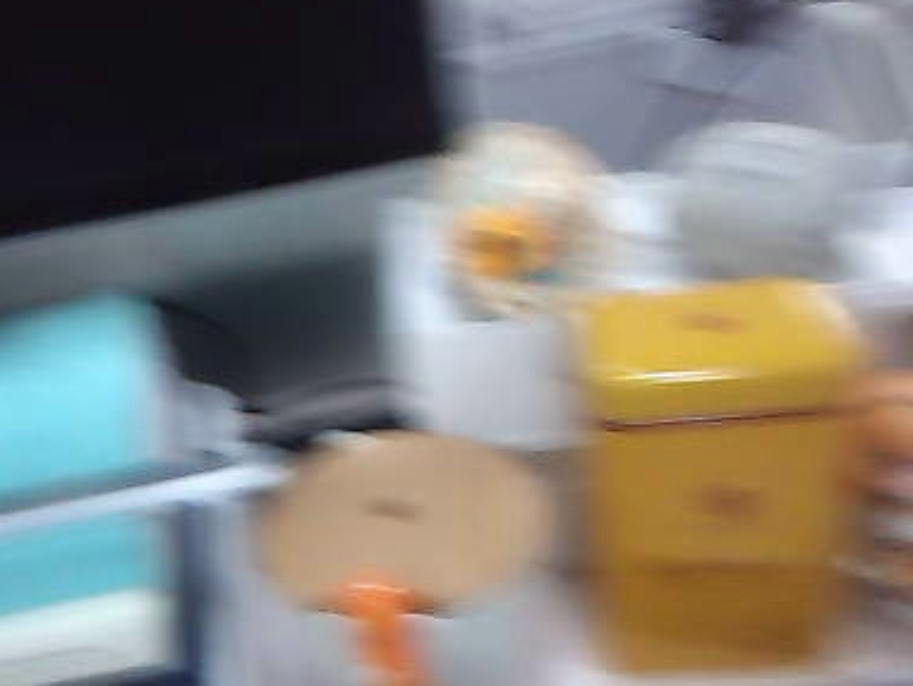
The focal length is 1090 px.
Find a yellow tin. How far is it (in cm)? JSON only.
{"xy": [717, 495], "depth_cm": 36.3}
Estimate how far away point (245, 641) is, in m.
0.43
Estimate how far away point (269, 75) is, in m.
0.35
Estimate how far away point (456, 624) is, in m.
0.36
